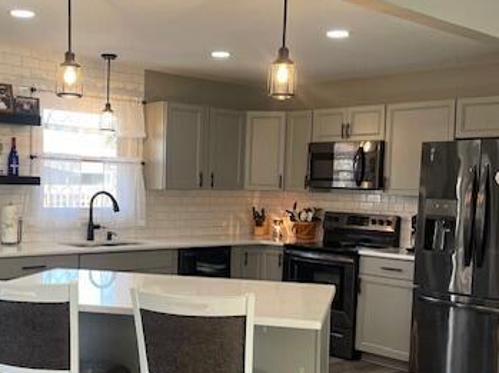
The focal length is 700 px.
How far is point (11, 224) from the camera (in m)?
5.230
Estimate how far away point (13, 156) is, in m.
5.285
